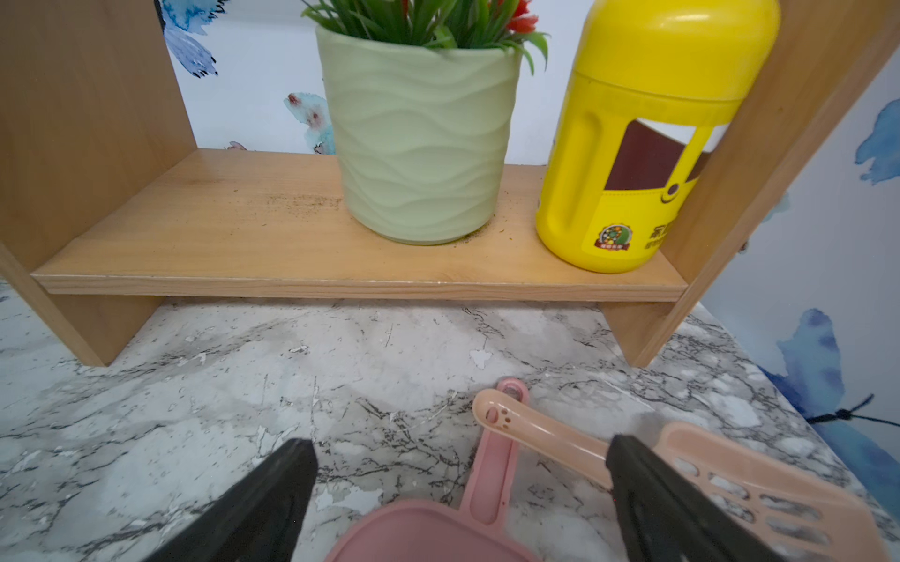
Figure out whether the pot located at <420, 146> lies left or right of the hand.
left
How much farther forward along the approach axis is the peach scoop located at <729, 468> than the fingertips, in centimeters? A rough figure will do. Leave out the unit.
5
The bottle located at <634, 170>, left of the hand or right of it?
right
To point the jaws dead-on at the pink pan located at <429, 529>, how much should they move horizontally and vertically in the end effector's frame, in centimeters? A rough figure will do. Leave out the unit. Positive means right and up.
[-1, -8]
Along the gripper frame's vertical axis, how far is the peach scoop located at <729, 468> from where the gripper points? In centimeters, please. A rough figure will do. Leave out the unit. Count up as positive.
-7
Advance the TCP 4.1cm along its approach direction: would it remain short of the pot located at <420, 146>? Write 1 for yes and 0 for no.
1
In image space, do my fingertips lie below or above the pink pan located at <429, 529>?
above
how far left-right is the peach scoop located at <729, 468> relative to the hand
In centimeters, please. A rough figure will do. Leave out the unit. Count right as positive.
+15
